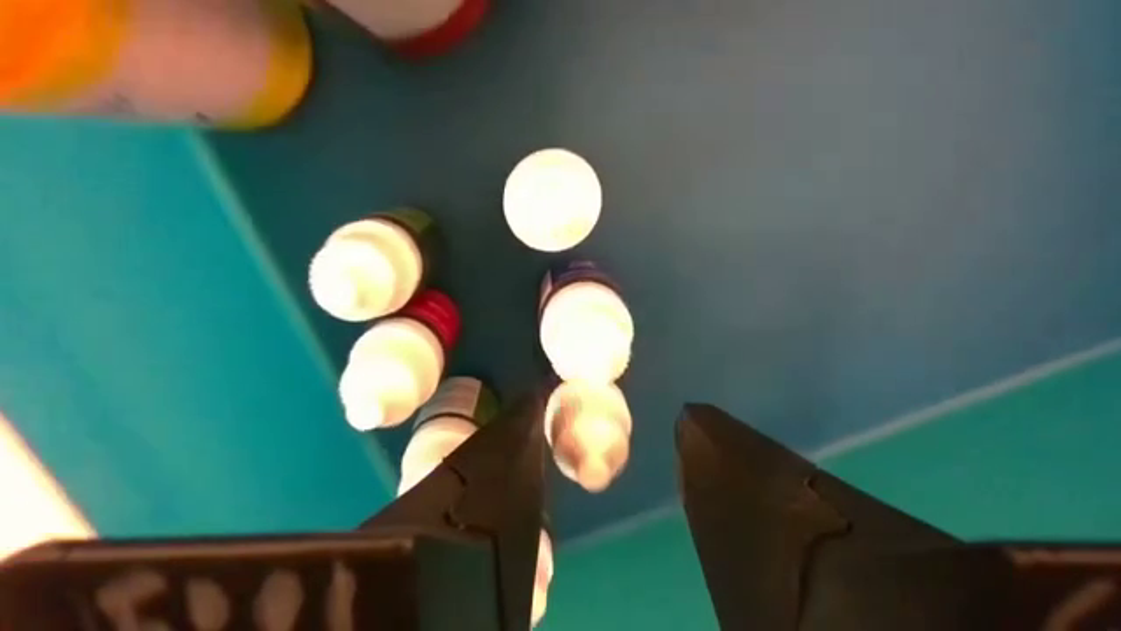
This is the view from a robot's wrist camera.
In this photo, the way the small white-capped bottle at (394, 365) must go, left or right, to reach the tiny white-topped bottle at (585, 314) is right.
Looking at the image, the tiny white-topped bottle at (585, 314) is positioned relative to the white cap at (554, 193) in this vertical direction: down.
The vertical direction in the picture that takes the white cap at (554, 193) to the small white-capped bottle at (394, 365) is down.
